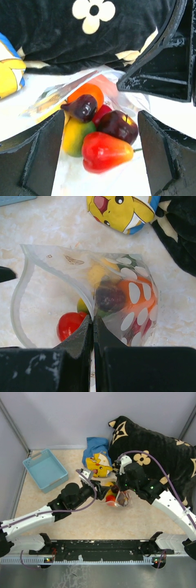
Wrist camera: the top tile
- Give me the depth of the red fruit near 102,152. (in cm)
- 24.3cm.
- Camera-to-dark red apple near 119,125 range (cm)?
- The depth is 29.7cm.
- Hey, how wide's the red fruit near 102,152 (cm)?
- 6.8cm wide.
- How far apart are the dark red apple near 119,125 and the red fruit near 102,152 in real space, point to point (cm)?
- About 6.7cm apart.
